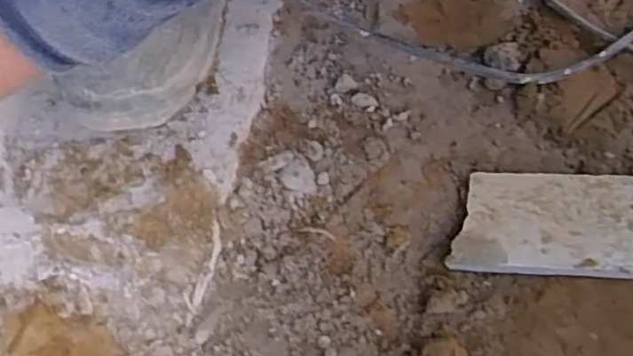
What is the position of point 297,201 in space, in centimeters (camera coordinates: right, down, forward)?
(-1.3, 1.6, 43.5)

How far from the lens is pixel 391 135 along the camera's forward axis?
0.471m

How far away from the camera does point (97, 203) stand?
40.5cm

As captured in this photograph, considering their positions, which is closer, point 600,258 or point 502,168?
point 600,258

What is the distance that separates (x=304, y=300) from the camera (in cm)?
41.7

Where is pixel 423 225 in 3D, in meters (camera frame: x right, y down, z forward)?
(0.076, 0.033, 0.453)

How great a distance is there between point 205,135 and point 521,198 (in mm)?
220

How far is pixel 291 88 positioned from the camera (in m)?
0.462

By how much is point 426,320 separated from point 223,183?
6.42 inches

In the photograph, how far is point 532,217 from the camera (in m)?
0.435

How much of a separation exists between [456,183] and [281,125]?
0.132 meters

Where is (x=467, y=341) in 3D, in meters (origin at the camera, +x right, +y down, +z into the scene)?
(0.099, 0.107, 0.426)

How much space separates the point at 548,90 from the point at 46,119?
37.2cm

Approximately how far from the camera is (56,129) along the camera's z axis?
1.395 ft

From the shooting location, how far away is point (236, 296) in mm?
405

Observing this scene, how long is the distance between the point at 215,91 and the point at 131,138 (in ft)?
0.206

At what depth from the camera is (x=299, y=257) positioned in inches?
16.84

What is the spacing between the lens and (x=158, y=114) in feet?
1.281

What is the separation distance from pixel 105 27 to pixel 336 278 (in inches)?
9.93

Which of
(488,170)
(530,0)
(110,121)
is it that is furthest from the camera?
(530,0)

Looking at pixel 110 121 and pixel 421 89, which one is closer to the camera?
pixel 110 121

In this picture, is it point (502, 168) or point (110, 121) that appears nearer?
point (110, 121)

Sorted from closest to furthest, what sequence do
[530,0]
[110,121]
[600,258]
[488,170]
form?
[110,121]
[600,258]
[488,170]
[530,0]
